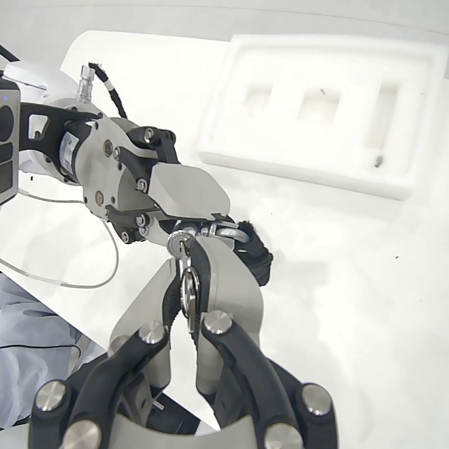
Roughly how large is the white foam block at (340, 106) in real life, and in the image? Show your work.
True size ≈ 30.3 cm
Edges: (218, 84), (431, 124)
Size in pixels = √((431 − 218)² + (124 − 84)²) = 217 px
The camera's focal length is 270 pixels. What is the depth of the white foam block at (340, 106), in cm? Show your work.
Distance = focal length × true size / size in pixels = 270 × 30.3 / 217 = 37.7 cm
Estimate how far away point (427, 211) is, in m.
0.34
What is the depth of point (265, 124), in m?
0.40
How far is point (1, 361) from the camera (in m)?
0.69
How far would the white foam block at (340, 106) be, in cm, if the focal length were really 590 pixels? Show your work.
Distance = focal length × true size / size in pixels = 590 × 30.3 / 217 = 82.4 cm
